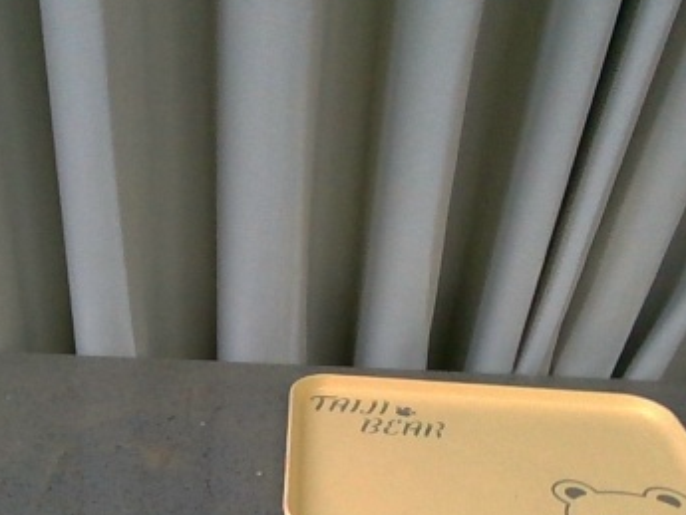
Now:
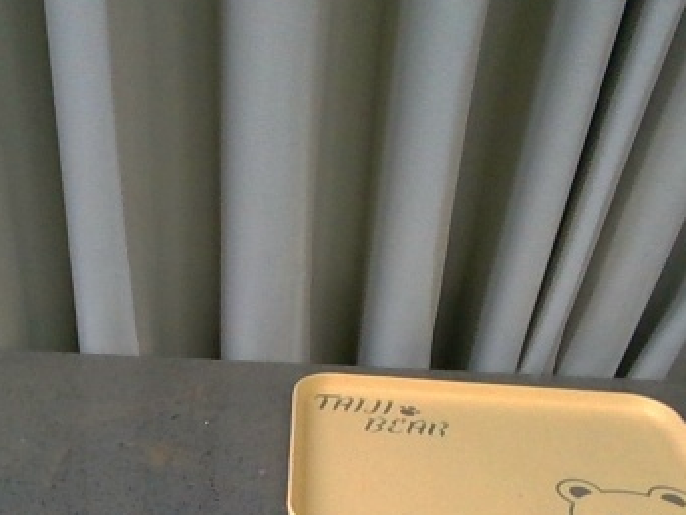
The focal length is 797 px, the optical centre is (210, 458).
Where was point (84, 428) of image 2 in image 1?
[81, 430]
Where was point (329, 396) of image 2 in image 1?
[325, 397]
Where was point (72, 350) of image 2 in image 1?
[69, 352]
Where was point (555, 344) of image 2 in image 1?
[551, 345]
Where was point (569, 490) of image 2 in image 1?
[565, 491]
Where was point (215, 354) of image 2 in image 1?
[212, 356]
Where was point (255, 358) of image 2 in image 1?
[252, 360]
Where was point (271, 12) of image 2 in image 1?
[266, 15]
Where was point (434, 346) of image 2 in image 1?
[430, 347]
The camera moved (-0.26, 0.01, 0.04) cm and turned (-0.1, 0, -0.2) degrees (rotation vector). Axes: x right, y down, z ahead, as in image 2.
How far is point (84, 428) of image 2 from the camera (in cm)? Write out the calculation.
Match in image 1: (81, 430)
Lens distortion: small
Without the rotation = (81, 430) rotated by (0.1, 0, 0.2) degrees = (81, 428)
Parallax in x = 81 - 84 = -3 px, too small to triangulate
Depth by eye ≈ 63.4 cm
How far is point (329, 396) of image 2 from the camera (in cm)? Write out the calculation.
Match in image 1: (325, 397)
Lens distortion: small
Without the rotation = (325, 397) rotated by (0.1, 0, 0.2) degrees = (325, 396)
Parallax in x = 325 - 329 = -4 px, too small to triangulate
Depth by eye ≈ 67.3 cm
